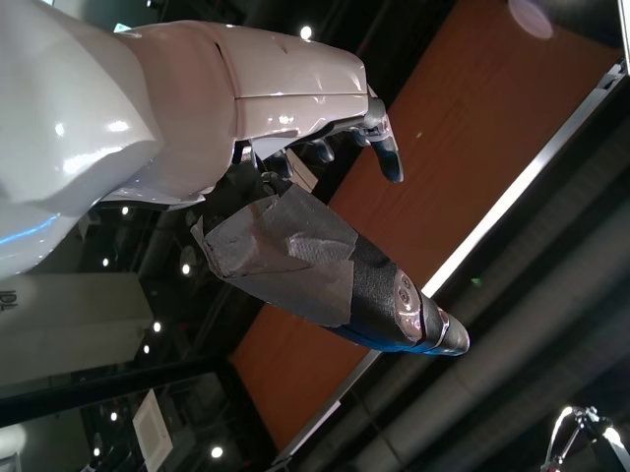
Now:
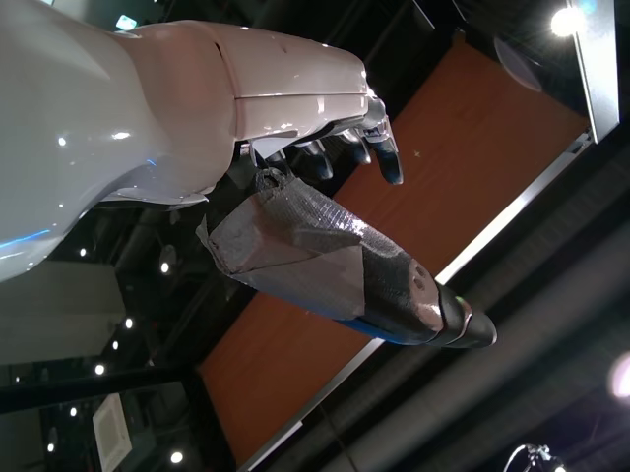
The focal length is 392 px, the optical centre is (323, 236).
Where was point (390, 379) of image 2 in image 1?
[420, 358]
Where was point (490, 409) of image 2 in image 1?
[525, 380]
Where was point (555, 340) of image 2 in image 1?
[587, 304]
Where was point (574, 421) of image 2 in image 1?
[614, 384]
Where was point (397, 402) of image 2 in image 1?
[429, 381]
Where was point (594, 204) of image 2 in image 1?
[617, 160]
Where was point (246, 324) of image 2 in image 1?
[273, 309]
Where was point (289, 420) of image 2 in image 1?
[327, 400]
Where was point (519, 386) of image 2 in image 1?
[553, 354]
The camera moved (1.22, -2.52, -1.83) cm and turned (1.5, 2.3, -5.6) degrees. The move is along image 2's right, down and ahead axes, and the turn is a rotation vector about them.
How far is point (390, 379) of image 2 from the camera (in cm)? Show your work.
Match in image 1: (420, 358)
Lens distortion: small
Without the rotation = (420, 358) rotated by (-1.5, -2.3, 5.6) degrees = (391, 376)
Shift in y = 376 − 379 = -3 px, too small to triangulate
Estimated depth ≈ 316.5 cm
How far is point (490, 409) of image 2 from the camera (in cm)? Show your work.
Match in image 1: (525, 380)
Lens distortion: small
Without the rotation = (525, 380) rotated by (-1.5, -2.3, 5.6) degrees = (492, 407)
Shift in x = 492 − 490 = 2 px, too small to triangulate
Estimated depth ≈ 264.5 cm
